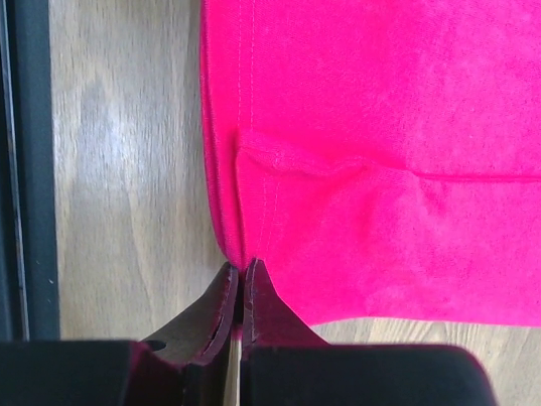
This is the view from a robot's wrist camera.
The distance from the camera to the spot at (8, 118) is 15.7 cm.
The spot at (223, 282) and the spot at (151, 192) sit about 7.1 cm from each other.
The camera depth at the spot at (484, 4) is 16.5 cm.
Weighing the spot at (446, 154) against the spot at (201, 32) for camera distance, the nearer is the spot at (201, 32).
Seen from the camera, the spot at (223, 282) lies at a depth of 11.6 cm.
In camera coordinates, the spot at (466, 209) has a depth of 18.6 cm.
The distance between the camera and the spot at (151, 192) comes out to 17.0 cm.
